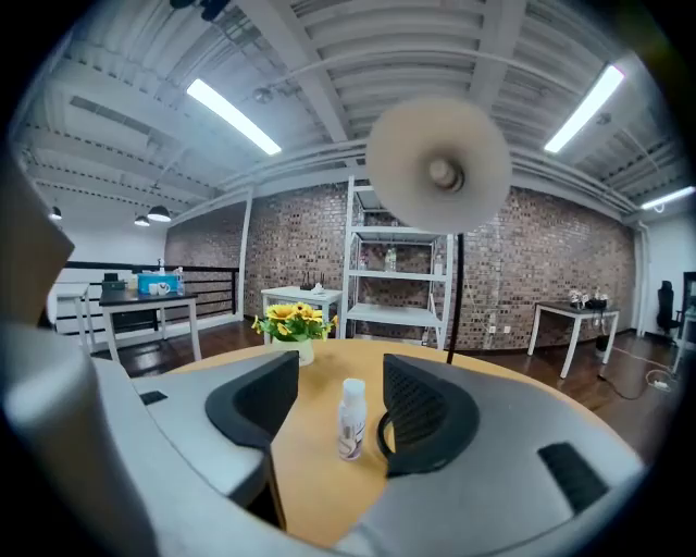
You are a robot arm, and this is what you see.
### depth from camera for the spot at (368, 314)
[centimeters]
165.2 centimeters

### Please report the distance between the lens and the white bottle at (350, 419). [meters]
0.166 meters

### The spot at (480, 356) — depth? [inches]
67.3 inches

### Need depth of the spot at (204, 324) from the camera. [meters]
2.189 meters

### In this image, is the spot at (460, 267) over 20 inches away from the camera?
no

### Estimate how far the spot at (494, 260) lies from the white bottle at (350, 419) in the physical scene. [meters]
2.543 meters

